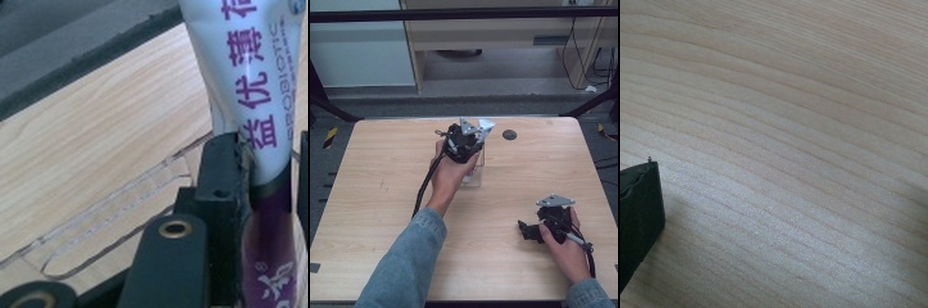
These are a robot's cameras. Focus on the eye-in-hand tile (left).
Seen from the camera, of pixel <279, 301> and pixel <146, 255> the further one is pixel <279, 301>.
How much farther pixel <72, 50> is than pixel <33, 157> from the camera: 107.1 cm.
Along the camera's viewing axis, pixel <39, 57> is 138.5 cm out.
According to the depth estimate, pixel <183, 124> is 28.8 cm from the camera.
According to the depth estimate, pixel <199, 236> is 6.9 cm from the camera.
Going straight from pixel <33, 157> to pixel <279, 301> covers 23.8 cm.
